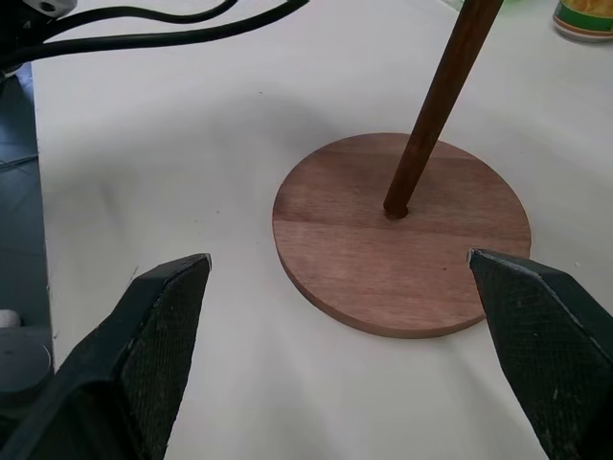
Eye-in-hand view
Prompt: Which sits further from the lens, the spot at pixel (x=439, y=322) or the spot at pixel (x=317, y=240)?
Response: The spot at pixel (x=317, y=240)

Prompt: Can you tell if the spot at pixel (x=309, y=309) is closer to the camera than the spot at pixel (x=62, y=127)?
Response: Yes

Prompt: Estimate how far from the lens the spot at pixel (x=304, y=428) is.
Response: 16.2 cm

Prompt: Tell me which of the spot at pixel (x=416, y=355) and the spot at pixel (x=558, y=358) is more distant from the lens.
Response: The spot at pixel (x=416, y=355)

